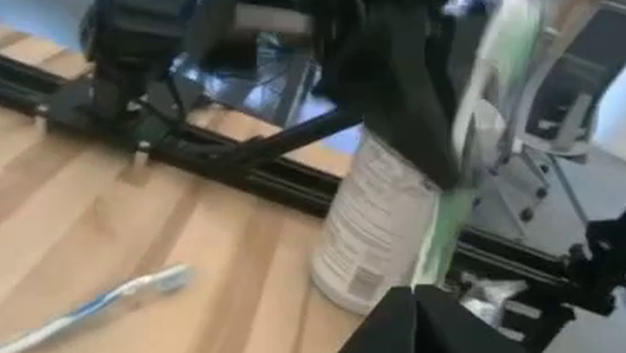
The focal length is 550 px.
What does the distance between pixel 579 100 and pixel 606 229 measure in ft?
5.899

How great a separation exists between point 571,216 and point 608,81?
3.089ft

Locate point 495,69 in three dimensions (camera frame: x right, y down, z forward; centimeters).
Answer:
(7.2, -4.2, 21.1)

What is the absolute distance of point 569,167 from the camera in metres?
3.552

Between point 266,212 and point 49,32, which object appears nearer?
point 266,212

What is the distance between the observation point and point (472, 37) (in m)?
0.238

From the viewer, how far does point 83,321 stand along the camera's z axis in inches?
16.21

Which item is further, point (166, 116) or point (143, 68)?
point (166, 116)

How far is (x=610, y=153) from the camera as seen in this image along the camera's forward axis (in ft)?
12.731

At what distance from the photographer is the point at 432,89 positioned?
0.749 ft

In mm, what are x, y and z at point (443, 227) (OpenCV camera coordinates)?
(56, 22, 228)

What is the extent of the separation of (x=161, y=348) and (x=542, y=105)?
213.1 cm

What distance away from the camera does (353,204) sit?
1.558 ft

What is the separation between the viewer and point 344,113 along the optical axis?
0.250 m

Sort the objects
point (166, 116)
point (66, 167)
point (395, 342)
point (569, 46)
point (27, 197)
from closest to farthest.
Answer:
point (395, 342) < point (27, 197) < point (66, 167) < point (166, 116) < point (569, 46)

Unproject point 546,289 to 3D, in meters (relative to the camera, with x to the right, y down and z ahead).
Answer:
(0.286, 0.139, 0.634)

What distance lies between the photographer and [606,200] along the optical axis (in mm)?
3266

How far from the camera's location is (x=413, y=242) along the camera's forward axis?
18.25 inches

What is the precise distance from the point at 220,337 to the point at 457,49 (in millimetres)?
305

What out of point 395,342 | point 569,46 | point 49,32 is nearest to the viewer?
point 395,342

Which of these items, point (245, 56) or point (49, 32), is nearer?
point (245, 56)

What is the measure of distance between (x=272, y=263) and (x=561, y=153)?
2022 millimetres

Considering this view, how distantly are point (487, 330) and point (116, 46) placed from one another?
1.776 feet
